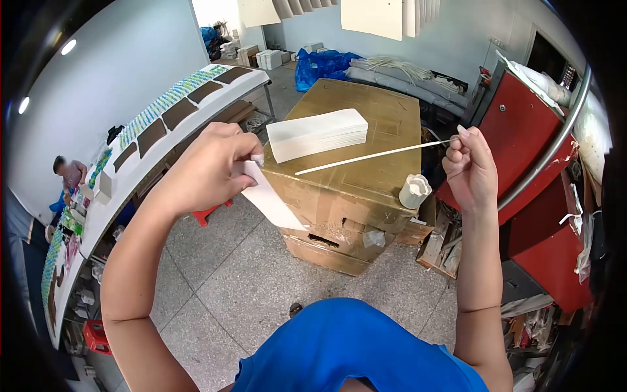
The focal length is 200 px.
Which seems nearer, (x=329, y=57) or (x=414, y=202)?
(x=414, y=202)

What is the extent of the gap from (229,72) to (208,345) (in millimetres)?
2382

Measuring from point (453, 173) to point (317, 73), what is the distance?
2.697 metres

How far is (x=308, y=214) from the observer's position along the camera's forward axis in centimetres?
69.9

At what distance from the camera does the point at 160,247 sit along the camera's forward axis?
184mm

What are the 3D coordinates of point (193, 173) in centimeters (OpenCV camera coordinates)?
(-12.6, -2.6, 18.3)

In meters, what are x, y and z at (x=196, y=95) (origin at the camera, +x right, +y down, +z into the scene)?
(-1.038, -0.915, 1.392)

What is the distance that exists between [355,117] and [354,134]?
0.055m

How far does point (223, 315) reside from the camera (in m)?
1.168

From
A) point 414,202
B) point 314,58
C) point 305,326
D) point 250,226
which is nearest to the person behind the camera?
point 305,326

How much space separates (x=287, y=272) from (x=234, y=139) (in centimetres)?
128.1

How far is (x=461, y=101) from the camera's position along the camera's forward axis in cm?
164.0

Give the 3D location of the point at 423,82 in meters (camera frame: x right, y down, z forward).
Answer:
(1.349, -1.413, 1.859)

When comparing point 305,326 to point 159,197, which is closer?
point 159,197

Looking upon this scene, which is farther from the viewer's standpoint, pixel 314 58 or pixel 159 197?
pixel 314 58

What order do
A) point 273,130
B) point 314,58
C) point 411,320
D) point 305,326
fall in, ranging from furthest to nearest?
1. point 314,58
2. point 411,320
3. point 273,130
4. point 305,326

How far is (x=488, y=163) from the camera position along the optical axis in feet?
0.616

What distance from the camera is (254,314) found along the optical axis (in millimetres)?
1178

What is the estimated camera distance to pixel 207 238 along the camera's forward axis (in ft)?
4.912

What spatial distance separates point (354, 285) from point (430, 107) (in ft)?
6.959

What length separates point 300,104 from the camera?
74.0 cm

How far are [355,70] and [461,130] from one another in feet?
8.698

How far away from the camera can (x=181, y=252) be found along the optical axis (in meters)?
1.413
